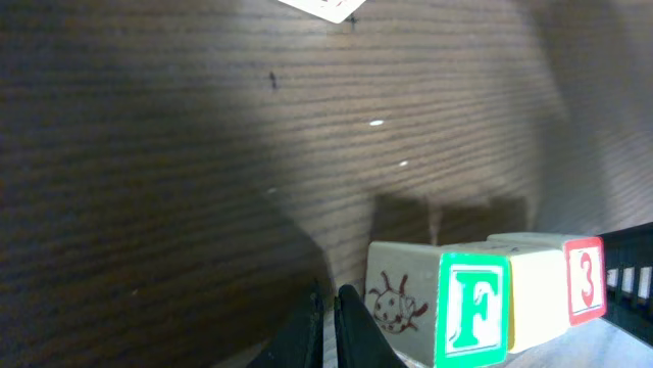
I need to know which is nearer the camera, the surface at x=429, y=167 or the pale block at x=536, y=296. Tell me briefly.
The pale block at x=536, y=296 is closer to the camera.

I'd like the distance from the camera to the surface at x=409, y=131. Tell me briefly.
The camera is 12.4cm from the surface at x=409, y=131.

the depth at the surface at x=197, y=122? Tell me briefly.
Depth: 8.7cm.

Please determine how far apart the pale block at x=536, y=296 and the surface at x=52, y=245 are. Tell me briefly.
They're about 13.2cm apart.

